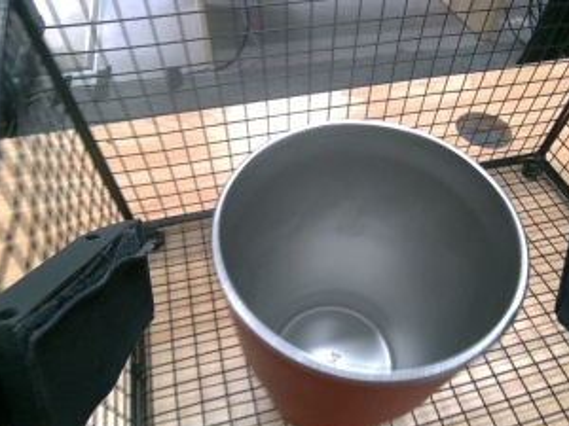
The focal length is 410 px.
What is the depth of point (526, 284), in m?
0.102
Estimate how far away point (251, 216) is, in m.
0.137
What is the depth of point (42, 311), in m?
0.056
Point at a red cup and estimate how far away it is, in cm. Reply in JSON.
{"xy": [340, 402], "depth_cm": 10.4}
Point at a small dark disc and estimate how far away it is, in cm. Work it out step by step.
Pixel: (482, 129)
Edge pixels: (457, 124), (511, 135)
Apparent size = sqrt((511 - 457)^2 + (135 - 124)^2) = 55 px
Actual size: about 4.8 cm
Depth = focal length * actual size / apparent size = 410 * 4.8 / 55 = 35.8 cm
